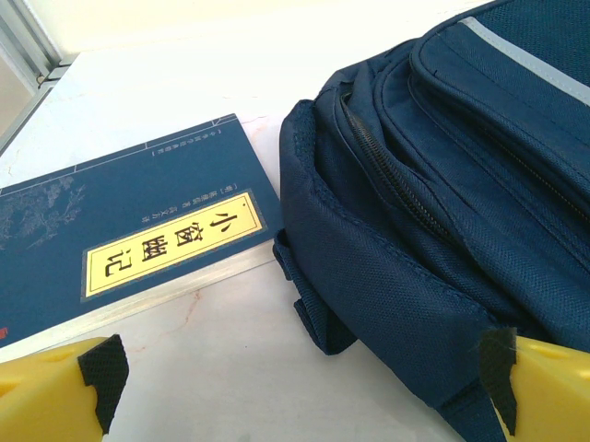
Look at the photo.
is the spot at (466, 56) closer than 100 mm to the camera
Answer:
no
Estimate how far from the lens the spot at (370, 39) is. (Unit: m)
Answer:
Around 0.330 m.
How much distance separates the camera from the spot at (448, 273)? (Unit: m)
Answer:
0.120 m or so.
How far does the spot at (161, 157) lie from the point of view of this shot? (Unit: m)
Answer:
Approximately 0.250 m.
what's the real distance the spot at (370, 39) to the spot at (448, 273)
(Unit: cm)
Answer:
Around 27.9 cm, point to point.
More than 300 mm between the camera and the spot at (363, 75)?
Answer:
no
